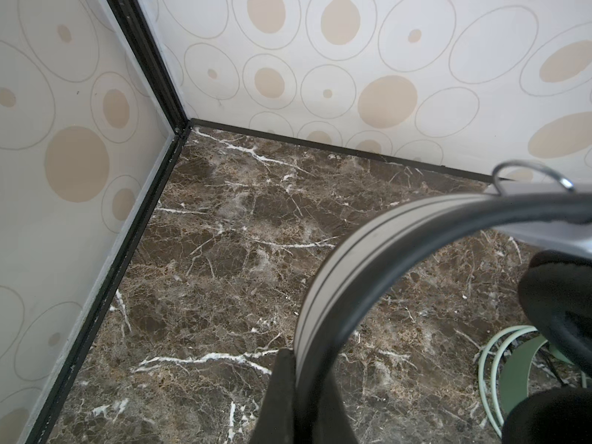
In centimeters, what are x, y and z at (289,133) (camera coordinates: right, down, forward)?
(-1.4, -18.6, 56.0)

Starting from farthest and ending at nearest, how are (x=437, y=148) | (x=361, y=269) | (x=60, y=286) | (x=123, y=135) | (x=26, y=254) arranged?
(x=437, y=148) > (x=123, y=135) > (x=60, y=286) > (x=26, y=254) > (x=361, y=269)

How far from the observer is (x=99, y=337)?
0.37 m

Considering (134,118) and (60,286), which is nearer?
(60,286)

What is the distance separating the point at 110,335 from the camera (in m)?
0.37

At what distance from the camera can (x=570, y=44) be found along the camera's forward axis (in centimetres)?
33.5

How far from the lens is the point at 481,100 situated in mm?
424

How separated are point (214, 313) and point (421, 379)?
1.066 feet

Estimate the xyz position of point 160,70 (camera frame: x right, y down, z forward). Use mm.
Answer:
(-250, -261, 461)

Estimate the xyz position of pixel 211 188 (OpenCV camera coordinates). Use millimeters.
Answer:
(-163, -59, 481)

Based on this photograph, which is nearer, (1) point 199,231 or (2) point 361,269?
(2) point 361,269

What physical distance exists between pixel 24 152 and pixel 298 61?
1.295 ft

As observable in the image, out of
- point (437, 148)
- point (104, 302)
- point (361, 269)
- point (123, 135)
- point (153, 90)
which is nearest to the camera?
point (361, 269)

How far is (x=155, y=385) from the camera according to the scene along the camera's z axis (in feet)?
1.15

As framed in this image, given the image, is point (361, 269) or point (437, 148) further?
point (437, 148)

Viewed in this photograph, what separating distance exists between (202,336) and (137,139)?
363 millimetres

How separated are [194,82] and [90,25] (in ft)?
0.55

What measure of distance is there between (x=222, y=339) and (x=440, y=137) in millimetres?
534

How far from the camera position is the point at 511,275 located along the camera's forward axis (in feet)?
1.43

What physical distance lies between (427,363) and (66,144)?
0.60 meters

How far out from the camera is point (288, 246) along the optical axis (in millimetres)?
441

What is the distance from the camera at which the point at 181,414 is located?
13.29 inches

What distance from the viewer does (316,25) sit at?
37.5cm
